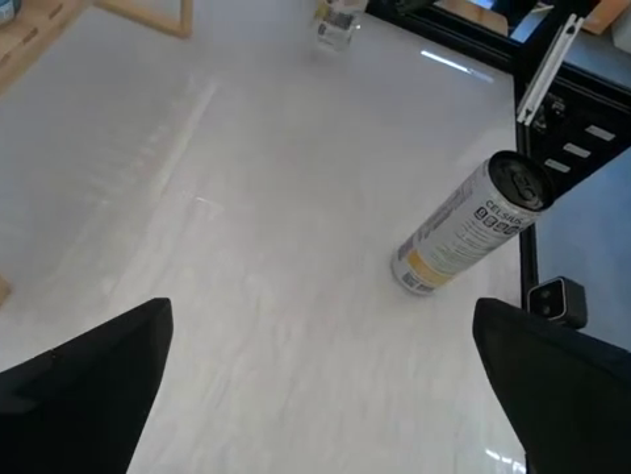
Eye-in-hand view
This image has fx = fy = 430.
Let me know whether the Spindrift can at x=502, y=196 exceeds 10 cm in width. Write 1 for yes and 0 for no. 0
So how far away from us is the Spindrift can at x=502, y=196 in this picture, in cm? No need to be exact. 30 cm.
